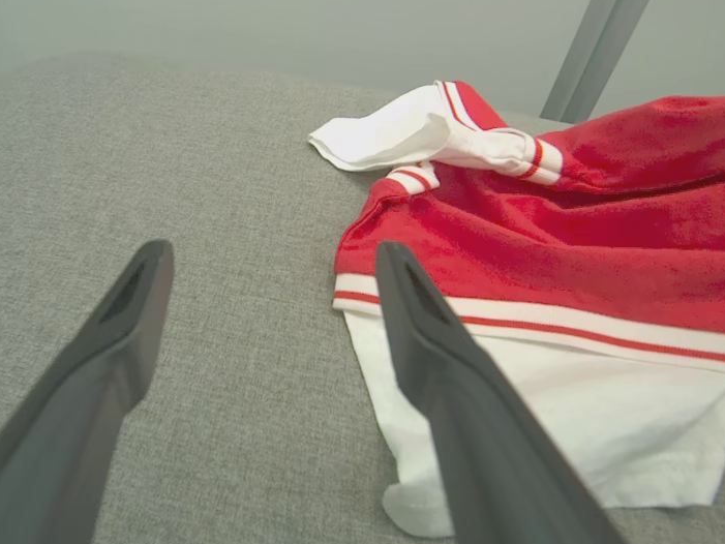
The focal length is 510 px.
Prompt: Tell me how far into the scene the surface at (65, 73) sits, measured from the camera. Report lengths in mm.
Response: 337 mm

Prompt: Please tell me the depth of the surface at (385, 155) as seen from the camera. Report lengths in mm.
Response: 281 mm

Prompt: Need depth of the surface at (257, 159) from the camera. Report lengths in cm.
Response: 29.3 cm

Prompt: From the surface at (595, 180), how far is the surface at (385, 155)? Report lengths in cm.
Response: 10.6 cm

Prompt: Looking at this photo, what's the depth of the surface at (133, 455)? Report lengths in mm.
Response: 161 mm

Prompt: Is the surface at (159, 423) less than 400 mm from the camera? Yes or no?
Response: Yes

